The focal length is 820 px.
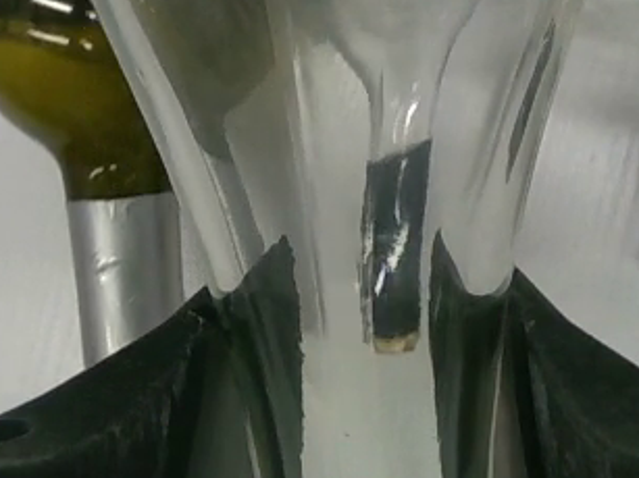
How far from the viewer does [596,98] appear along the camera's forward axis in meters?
0.245

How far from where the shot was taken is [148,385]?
92mm

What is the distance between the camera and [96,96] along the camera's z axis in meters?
0.202

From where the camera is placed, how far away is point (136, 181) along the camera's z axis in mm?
216

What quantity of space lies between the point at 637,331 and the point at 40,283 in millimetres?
197

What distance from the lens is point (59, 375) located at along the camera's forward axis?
290mm

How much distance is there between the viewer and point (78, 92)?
201mm

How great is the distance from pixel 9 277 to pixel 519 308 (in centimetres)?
22.0

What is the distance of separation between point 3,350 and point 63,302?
0.090ft

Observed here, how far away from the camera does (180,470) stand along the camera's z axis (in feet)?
0.266

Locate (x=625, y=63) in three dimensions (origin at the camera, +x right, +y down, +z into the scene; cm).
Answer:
(9.5, -5.4, 24.2)

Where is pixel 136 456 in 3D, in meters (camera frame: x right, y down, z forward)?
(-0.015, 0.018, 0.070)

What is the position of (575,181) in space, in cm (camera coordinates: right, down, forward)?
(8.1, -1.8, 25.0)

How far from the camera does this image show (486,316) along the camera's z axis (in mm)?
115

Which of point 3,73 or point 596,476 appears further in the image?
point 3,73

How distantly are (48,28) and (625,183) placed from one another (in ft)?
0.559

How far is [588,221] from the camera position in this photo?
251 mm

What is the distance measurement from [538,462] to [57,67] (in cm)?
16.5

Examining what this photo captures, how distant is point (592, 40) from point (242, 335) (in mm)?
177
